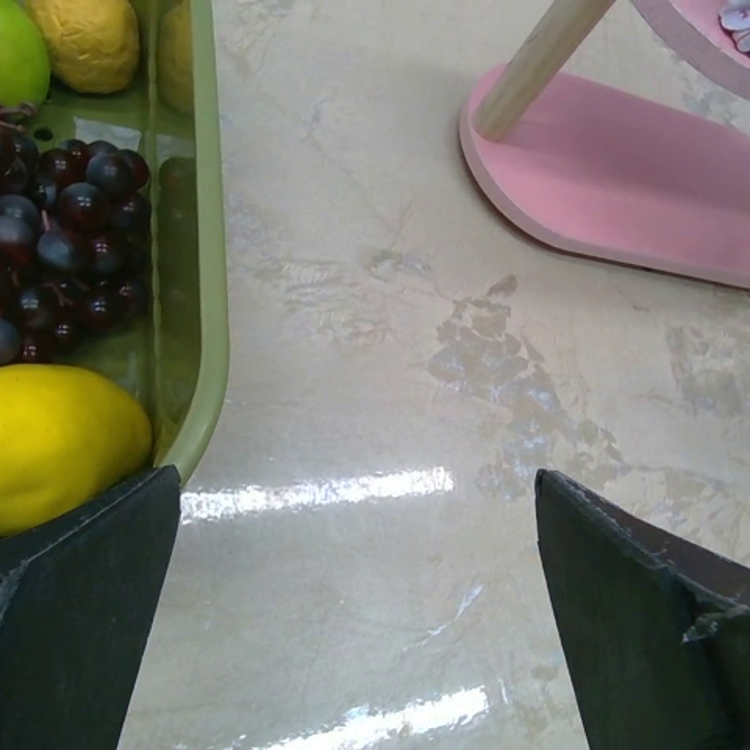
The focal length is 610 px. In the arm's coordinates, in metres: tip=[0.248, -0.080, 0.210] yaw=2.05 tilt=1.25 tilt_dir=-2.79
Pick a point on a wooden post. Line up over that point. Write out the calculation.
Wooden post: at (560, 32)
Going straight down, the gripper lands at: (234, 560)
Gap right in the image ≈ 0.156 m
Gap up in the image ≈ 0.315 m
Image right, in the arm's axes = (cos(yaw), sin(yaw)) = (cos(2.05), sin(2.05)) = (-0.461, 0.887)
Image up, in the arm's axes = (-sin(yaw), cos(yaw)) = (-0.887, -0.461)
Move = gap right × image right + gap up × image up = 0.156 × (-0.461, 0.887) + 0.315 × (-0.887, -0.461) = (-0.351, -0.007) m
Target = tip + move = (0.248, -0.080) + (-0.351, -0.007) = (-0.103, -0.087) m
Distance to move = √((-0.351)² + (-0.007)²) = 0.351 m
Lined up to begin with (within 0.02 m)? 0.351 ≥ 0.02, so no
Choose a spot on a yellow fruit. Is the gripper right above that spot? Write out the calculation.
Yellow fruit: at (91, 35)
Going straight down, the gripper lands at: (234, 560)
Gap right in the image ≈ -0.108 m
Gap up in the image ≈ 0.254 m
Image right, in the arm's axes = (cos(yaw), sin(yaw)) = (cos(2.05), sin(2.05)) = (-0.461, 0.887)
Image up, in the arm's axes = (-sin(yaw), cos(yaw)) = (-0.887, -0.461)
Move = gap right × image right + gap up × image up = -0.108 × (-0.461, 0.887) + 0.254 × (-0.887, -0.461) = (-0.176, -0.213) m
Target = tip + move = (0.248, -0.080) + (-0.176, -0.213) = (0.072, -0.293) m
Distance to move = √((-0.176)² + (-0.213)²) = 0.276 m
Lined up (within 0.02 m)? 0.276 ≥ 0.02, so no
